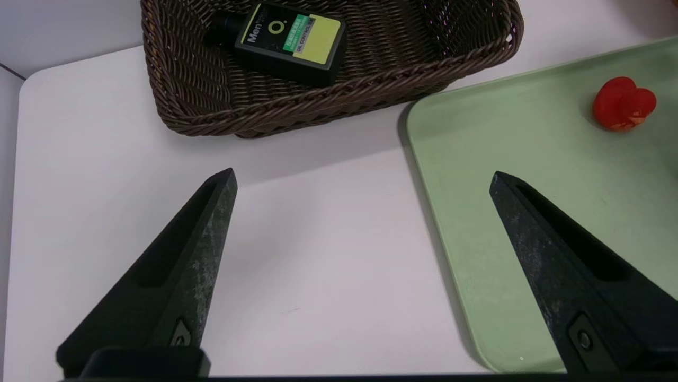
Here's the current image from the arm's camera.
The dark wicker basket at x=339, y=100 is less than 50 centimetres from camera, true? Yes.
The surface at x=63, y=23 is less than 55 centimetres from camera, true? Yes.
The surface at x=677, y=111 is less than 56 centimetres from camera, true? Yes.
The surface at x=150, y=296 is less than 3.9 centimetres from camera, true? No.
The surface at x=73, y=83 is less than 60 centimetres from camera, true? Yes.
